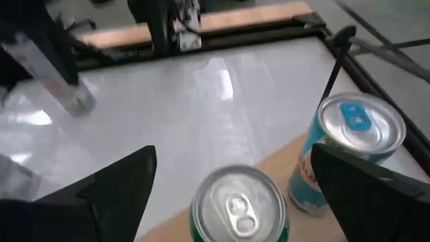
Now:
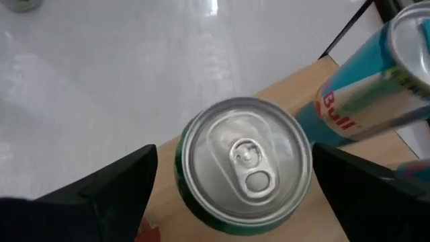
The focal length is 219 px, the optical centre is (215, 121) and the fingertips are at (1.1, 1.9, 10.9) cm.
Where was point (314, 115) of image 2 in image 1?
[299, 177]
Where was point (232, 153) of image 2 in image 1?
[227, 204]
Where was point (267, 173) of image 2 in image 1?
[252, 218]
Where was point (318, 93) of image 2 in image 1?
[298, 159]
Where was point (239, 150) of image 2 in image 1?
[232, 202]
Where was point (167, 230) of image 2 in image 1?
out of view
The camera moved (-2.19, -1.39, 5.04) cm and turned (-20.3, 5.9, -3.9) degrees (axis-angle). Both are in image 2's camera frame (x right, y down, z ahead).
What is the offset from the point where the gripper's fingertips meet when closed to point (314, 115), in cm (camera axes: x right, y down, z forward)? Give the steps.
In image 1: (299, 177)
Lens distortion: small
With the camera's turn undone = (299, 177) rotated by (20.3, -5.9, 3.9) degrees = (271, 102)
Shift in x = 271 - 314 = -43 px
Pixels from centre = 271 - 215 = 56 px
Depth = (focal length * move right - pixels from centre * move ahead) / shift = (219 * (-2.19) - 56 * 5.04) / (-43) = (-479.61 - 282.24) / (-43) = -761.85 / (-43) = 17.7 cm
Right of the camera = (x - centre x) * depth / focal length = (314 - 215) * 17.7 / 219 = 8.0 cm
Down from the camera = (y - centre y) * depth / focal length = (115 - 121) * 17.7 / 219 = -0.5 cm
Offset = (right, down, depth) - fingertips = (8.0, -0.5, 17.7) - (1.1, 1.9, 10.9) = (6.9, -2.4, 6.8) cm
Between the fingers? no
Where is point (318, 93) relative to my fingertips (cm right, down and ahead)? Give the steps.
In image 1: (298, 159)
Lens distortion: small
With the camera's turn undone = (298, 159) rotated by (20.3, -5.9, 3.9) degrees = (273, 85)
Shift in x = 273 - 318 = -45 px
Pixels from centre = 273 - 215 = 58 px
Depth = (focal length * move right - pixels from centre * move ahead) / shift = (219 * (-2.19) - 58 * 5.04) / (-45) = (-479.61 - 292.32) / (-45) = -771.93 / (-45) = 17.2 cm
Right of the camera = (x - centre x) * depth / focal length = (318 - 215) * 17.2 / 219 = 8.1 cm
Down from the camera = (y - centre y) * depth / focal length = (93 - 121) * 17.2 / 219 = -2.2 cm
Offset = (right, down, depth) - fingertips = (8.1, -2.2, 17.2) - (1.1, 1.9, 10.9) = (7.0, -4.1, 6.3) cm
Between the fingers? no
